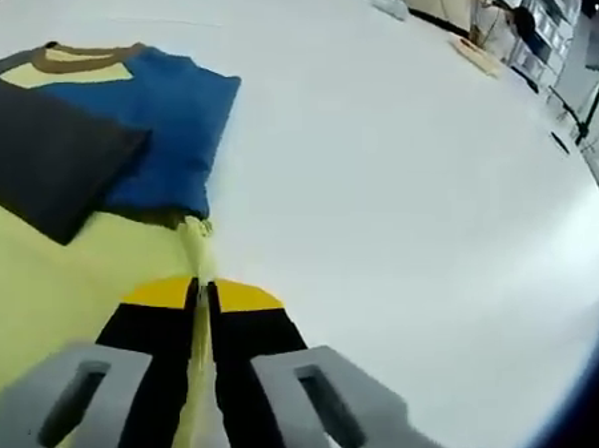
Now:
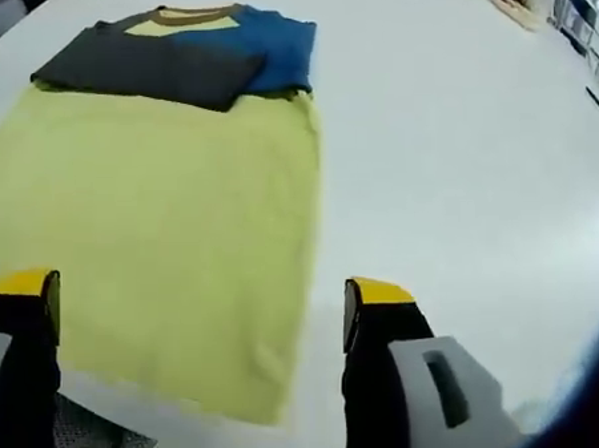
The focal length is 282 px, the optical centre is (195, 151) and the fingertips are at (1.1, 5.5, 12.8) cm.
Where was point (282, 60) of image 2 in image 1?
[175, 145]
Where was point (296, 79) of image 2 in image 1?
[187, 188]
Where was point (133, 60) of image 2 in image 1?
out of view
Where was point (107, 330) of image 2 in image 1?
out of view
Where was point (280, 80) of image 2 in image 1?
[163, 189]
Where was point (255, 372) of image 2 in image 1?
out of view
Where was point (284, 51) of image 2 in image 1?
[182, 126]
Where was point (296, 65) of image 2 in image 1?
[193, 159]
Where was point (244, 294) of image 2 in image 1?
out of view
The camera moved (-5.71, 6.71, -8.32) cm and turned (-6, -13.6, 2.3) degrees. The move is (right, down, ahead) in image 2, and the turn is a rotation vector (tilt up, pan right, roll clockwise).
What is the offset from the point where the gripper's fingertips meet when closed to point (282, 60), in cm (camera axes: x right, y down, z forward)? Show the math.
Same point in image 1: (175, 145)
Lens distortion: too large to triangulate
Depth by eye ≈ 25.3 cm
Right of the camera ≈ 8.4 cm
Down from the camera ≈ -8.8 cm
From the fingertips = (right, down, depth) − fingertips = (8.4, -8.8, 25.3) − (1.1, 5.5, 12.8) = (7.3, -14.3, 12.5) cm
Would the fingertips close on that exact spot? no
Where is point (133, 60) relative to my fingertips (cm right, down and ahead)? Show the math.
Same point in image 1: out of view, so can't triangulate
Depth by eye ≈ 30.7 cm
Right of the camera ≈ -7.2 cm
Down from the camera ≈ -10.5 cm
From the fingertips = (right, down, depth) − fingertips = (-7.2, -10.5, 30.7) − (1.1, 5.5, 12.8) = (-8.3, -16.0, 17.9) cm
Would the fingertips close on that exact spot? no
